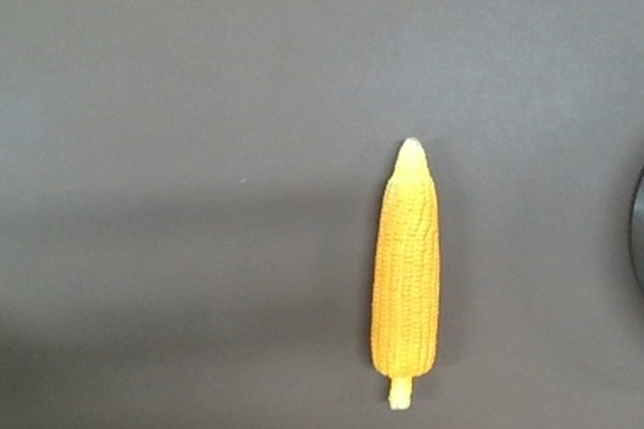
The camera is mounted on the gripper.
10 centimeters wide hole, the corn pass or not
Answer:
Yes
